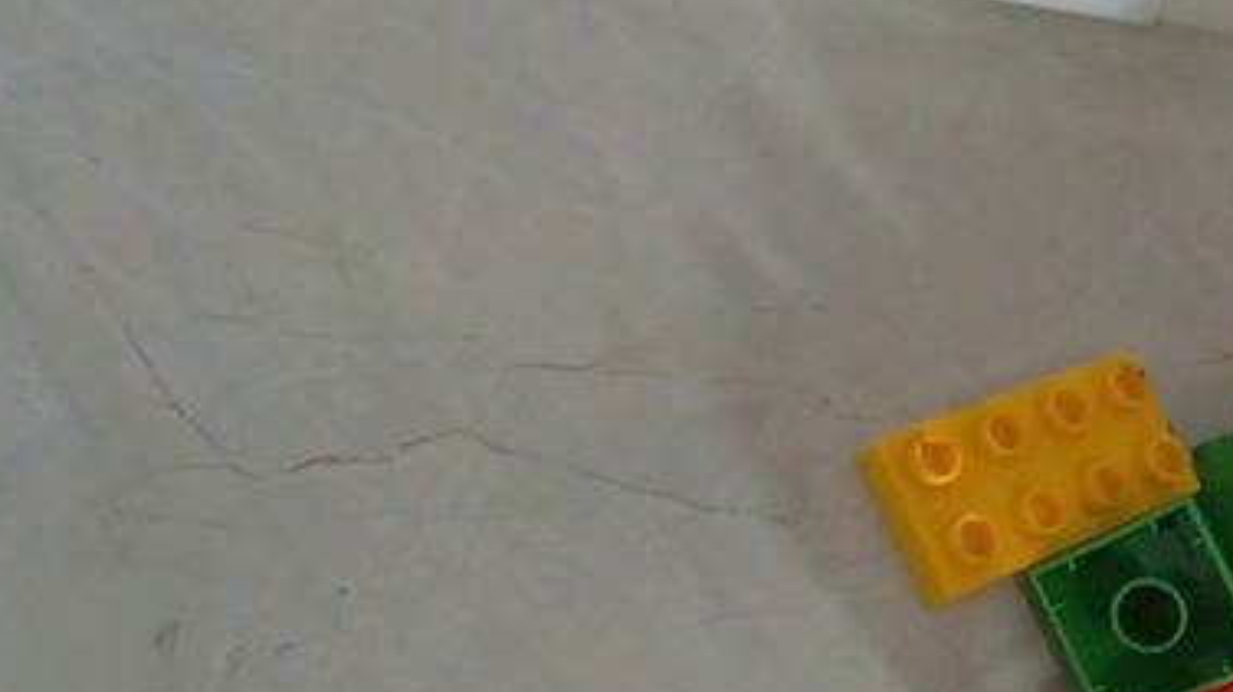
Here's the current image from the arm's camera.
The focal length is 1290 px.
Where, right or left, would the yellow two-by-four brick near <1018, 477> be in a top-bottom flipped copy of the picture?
right

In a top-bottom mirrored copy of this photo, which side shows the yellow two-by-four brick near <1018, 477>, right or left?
right

